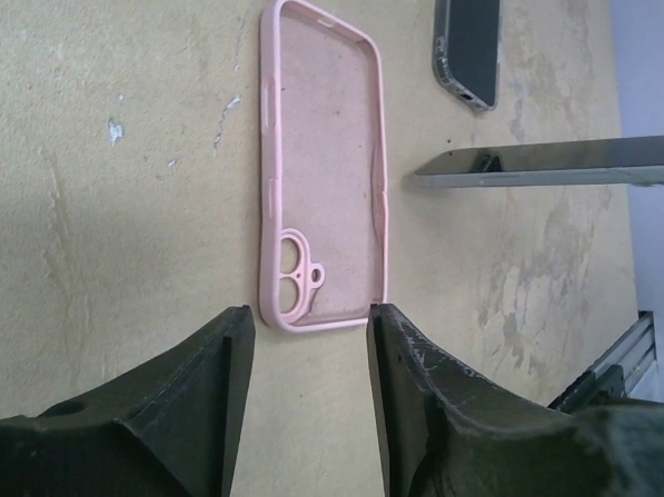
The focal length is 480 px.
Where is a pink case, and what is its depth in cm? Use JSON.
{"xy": [325, 208], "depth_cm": 23.6}
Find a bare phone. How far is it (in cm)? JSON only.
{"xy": [466, 41], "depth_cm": 33.3}
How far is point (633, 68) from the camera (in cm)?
66.7
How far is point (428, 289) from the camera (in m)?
0.30
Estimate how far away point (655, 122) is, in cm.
65.7
